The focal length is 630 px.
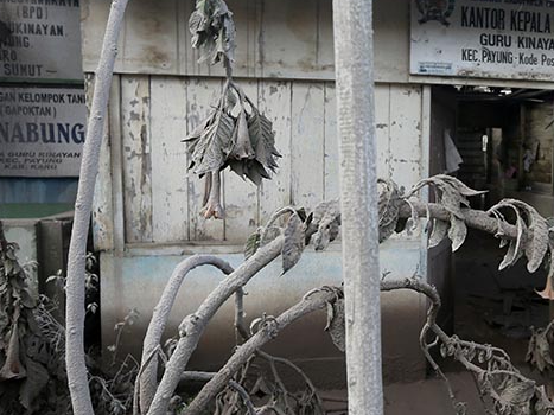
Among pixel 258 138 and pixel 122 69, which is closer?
pixel 258 138

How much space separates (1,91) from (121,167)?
9.57ft

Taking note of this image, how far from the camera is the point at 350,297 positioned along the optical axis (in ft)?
3.07

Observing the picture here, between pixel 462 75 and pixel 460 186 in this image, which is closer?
pixel 460 186

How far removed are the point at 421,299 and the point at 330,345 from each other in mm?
729

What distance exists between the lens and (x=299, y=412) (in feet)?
10.1

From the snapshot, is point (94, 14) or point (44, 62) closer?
point (94, 14)

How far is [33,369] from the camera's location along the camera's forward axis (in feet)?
10.6

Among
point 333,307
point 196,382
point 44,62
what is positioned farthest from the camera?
point 44,62

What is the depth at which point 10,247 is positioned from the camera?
2.96m

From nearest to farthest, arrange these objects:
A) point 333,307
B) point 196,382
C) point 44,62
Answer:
point 333,307 → point 196,382 → point 44,62

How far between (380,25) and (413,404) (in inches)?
103

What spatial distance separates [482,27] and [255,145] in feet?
10.1

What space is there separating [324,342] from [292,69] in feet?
6.19

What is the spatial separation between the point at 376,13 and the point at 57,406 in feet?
10.4

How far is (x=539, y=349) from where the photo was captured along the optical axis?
12.4 feet

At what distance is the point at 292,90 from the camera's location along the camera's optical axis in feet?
14.4

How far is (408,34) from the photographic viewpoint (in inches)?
174

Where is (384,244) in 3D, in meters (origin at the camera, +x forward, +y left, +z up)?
(4.39, -0.76, -0.26)

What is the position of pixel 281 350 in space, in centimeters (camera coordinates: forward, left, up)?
(433, -3, -99)

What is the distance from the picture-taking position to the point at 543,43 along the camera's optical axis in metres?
4.50

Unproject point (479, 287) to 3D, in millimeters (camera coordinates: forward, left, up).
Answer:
(7557, -2518, -990)

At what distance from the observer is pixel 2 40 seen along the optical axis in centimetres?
651
